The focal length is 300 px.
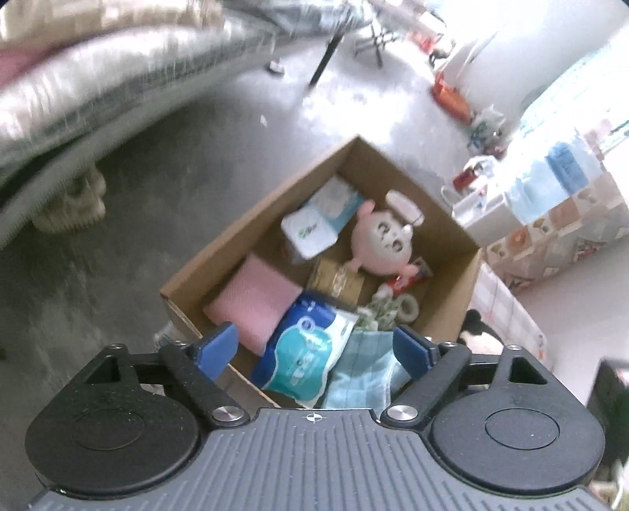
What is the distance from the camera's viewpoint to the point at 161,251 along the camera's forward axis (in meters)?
0.722

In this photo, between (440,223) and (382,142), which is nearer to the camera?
(440,223)

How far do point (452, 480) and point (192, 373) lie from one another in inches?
2.84

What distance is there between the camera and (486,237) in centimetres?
100.2

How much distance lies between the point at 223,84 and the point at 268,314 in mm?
1141

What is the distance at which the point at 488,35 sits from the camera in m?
1.449

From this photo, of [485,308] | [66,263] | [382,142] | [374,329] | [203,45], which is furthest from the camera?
[382,142]

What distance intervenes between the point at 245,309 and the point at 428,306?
0.902 ft

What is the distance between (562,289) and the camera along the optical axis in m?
0.683

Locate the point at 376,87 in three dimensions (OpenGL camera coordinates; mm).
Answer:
(367, 1039, -1543)

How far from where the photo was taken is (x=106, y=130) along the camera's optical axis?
17.79 inches

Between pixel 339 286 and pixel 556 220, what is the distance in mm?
727

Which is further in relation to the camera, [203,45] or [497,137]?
[497,137]

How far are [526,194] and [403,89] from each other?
1.255 m

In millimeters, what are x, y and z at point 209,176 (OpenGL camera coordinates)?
(-336, 263, -870)

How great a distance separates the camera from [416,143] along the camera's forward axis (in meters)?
1.432

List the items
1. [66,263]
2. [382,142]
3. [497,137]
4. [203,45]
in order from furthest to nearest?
[497,137] → [382,142] → [66,263] → [203,45]

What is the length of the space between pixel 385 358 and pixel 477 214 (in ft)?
3.027

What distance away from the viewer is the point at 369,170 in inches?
17.82

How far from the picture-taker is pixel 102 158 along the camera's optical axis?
72.9 centimetres

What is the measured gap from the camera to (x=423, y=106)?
169.2 centimetres

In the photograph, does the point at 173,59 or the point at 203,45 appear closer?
the point at 173,59

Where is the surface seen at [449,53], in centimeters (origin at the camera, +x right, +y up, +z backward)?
(124.3, 191.0, -203.2)
